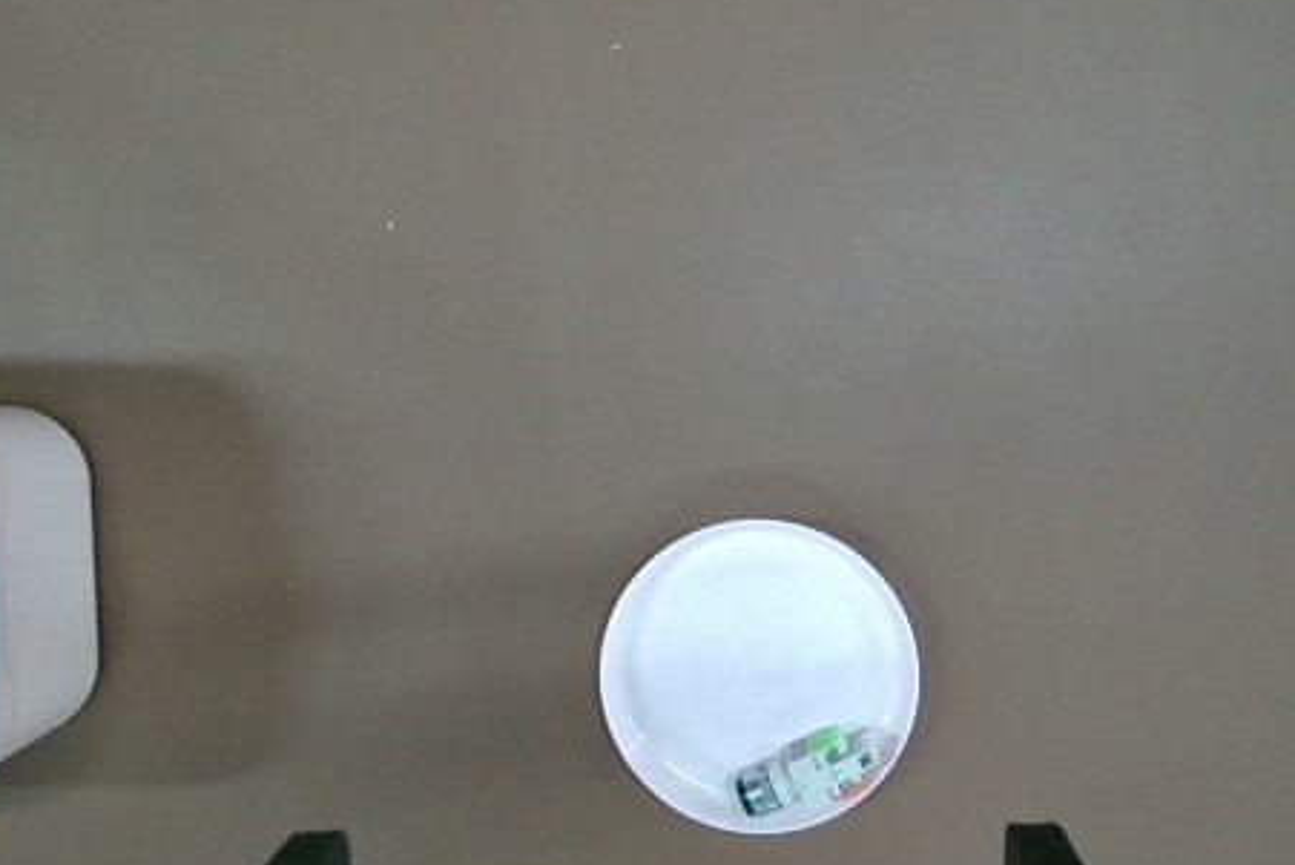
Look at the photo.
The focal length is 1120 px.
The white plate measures seven inches across.
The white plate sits twenty-six inches from the camera.
